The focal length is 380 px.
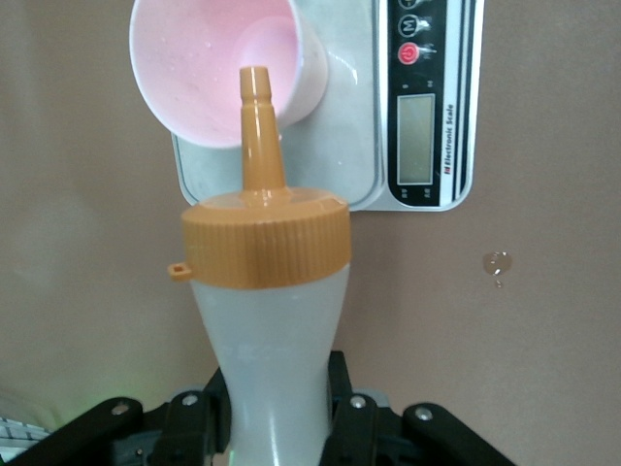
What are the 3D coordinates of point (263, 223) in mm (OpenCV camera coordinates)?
(-13, -3, 96)

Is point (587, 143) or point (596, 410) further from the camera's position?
point (596, 410)

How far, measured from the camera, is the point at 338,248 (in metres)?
0.107

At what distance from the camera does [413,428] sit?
0.103 m

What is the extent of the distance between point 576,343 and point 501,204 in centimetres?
11.4

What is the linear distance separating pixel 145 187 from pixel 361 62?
0.216 meters

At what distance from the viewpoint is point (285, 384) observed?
0.116 meters

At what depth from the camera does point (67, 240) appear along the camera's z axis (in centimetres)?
37.4

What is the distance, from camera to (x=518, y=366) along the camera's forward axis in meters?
0.278

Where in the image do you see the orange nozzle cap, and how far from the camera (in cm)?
[267, 241], 9.7 cm

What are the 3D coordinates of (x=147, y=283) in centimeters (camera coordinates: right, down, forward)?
(-15.9, 4.8, 36.1)

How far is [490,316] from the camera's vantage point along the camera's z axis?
0.273m

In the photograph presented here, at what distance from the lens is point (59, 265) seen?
38.9 centimetres

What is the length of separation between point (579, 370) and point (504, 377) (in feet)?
0.164

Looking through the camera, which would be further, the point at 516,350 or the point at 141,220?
the point at 141,220

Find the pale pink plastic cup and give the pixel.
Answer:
[225, 63]

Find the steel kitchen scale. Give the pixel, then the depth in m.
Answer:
(441, 107), 0.222 m

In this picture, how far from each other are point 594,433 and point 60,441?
0.342 metres

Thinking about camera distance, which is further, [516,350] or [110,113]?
[110,113]

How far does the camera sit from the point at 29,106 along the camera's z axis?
33.6 cm
